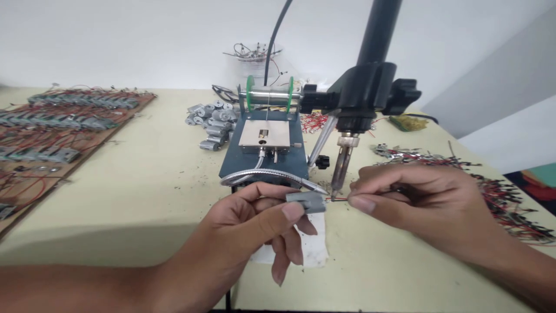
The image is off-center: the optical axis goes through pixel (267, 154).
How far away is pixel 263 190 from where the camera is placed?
145mm

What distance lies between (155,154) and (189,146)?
66 millimetres

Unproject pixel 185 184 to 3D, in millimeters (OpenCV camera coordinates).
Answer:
(-138, 67, 239)

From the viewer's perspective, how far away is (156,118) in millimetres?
363

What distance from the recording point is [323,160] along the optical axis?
208 mm

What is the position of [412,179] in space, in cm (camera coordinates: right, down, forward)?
(11.1, 2.5, 10.9)

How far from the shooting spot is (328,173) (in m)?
0.255

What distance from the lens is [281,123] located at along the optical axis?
19.3 cm

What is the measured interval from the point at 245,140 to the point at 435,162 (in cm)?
34.4

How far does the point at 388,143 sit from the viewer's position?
0.299 meters

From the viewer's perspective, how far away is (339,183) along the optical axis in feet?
0.344

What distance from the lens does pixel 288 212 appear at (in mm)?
107

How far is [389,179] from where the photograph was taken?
111 mm

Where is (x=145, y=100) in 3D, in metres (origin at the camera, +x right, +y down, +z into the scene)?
(-0.355, -0.210, 0.411)
